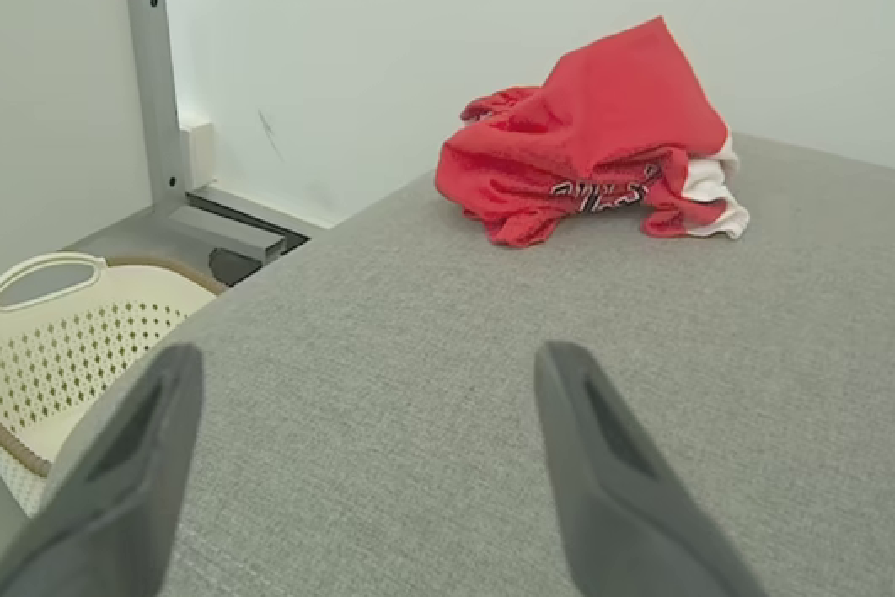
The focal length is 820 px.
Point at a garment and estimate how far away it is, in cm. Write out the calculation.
Location: (592, 135)
Edges: (467, 216), (721, 117)
Apparent size = sqrt((721 - 467)^2 + (216 - 117)^2) = 273 px
Actual size ≈ 13.9 cm
Depth = focal length * actual size / apparent size = 820 * 13.9 / 273 = 41.8 cm
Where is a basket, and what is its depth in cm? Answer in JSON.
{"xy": [73, 354], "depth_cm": 80.9}
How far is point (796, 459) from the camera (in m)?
0.28
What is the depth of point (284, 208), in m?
1.06
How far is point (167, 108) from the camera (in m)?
0.98
